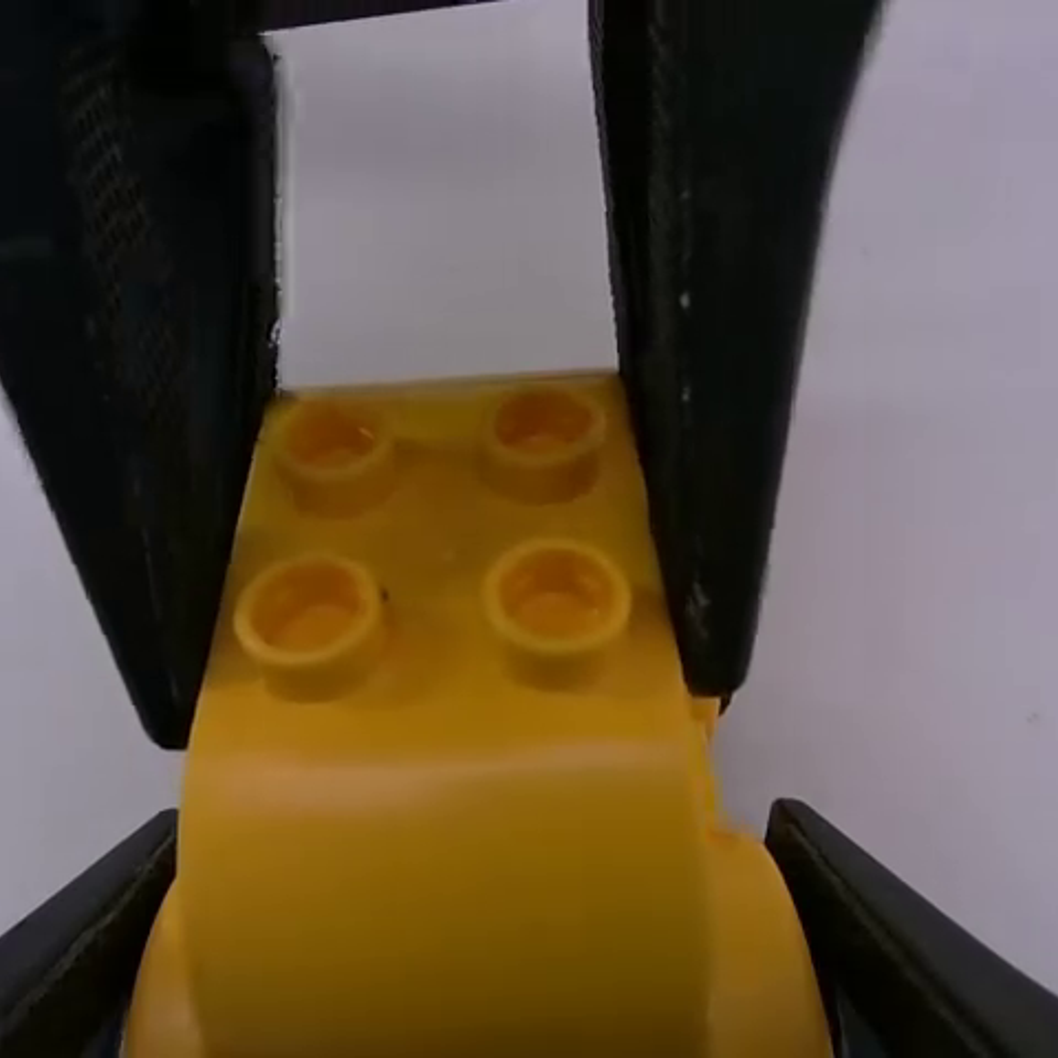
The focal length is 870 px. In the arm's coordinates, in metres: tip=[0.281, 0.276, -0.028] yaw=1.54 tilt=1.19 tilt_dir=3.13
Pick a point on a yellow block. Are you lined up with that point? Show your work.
Yellow block: at (444, 882)
Spot straight below the gripper: (485, 856)
Error right in the picture: about -0.002 m
Error up in the picture: about -0.015 m
Picture right, in the arm's axes = (cos(yaw), sin(yaw)) = (cos(1.54), sin(1.54)) = (0.031, 1.000)
Picture up, in the arm's axes = (-sin(yaw), cos(yaw)) = (-1.000, 0.031)
Move = error right * picture right + error up * picture up = -0.002 * (0.031, 1.000) + (-0.015) * (-1.000, 0.031) = (0.015, -0.002) m
Goal = tip + move = (0.281, 0.276) + (0.015, -0.002) = (0.296, 0.274) m
Length of the move = sqrt(0.015^2 + (-0.002)^2) = 0.015 m
Lined up (within 0.02 m)? 0.015 < 0.02, so yes
